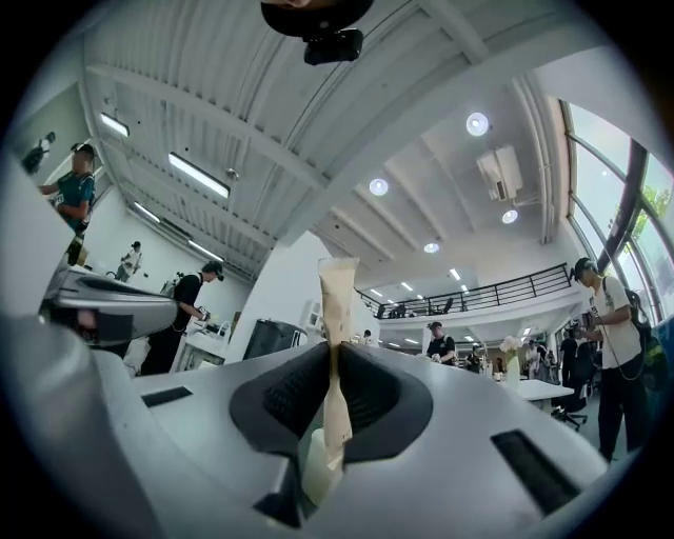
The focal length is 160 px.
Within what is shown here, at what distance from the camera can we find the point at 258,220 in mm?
2761

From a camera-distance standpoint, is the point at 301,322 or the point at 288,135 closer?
the point at 288,135

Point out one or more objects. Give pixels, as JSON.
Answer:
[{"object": "toothbrush", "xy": [338, 305]}]

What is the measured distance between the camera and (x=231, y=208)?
2.63 m

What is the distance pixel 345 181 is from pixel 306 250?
2404 mm

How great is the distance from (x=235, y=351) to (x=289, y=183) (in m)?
2.50

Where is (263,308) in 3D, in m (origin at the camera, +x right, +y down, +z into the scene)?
(-1.263, 0.739, 2.542)

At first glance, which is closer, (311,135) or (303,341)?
(311,135)

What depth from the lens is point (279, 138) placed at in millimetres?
1451

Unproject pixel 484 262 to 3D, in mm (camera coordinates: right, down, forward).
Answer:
(5201, -119, 4426)

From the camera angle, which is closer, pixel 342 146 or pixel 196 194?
pixel 342 146

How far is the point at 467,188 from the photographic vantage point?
3624mm

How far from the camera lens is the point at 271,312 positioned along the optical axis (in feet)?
8.71

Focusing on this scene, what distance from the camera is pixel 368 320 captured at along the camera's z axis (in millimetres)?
4924

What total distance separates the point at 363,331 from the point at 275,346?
333.1cm

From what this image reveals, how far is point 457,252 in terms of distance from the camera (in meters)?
5.24

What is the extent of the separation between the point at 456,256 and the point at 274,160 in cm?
648.8

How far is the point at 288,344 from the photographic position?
6.485 ft
